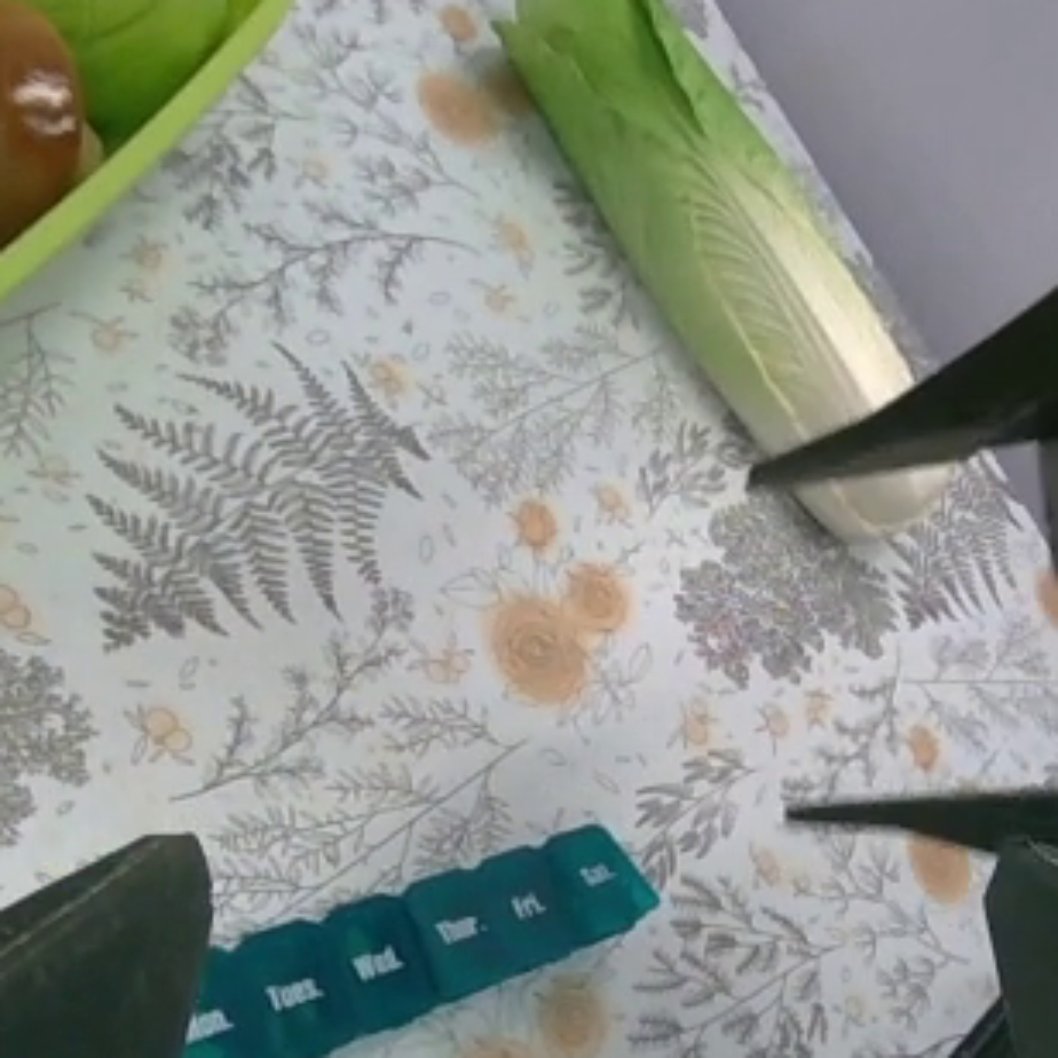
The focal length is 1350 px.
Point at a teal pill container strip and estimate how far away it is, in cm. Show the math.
Pixel: (300, 991)
Opposite edges: (378, 898), (422, 1014)
Size in the image = √((422 − 378)² + (1014 − 898)²) = 124 px
True size ≈ 3.8 cm
Depth = focal length × true size / size in the image = 1350 × 3.8 / 124 = 41.4 cm
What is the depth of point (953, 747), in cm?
64.7
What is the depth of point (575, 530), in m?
0.553
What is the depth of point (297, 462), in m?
0.484
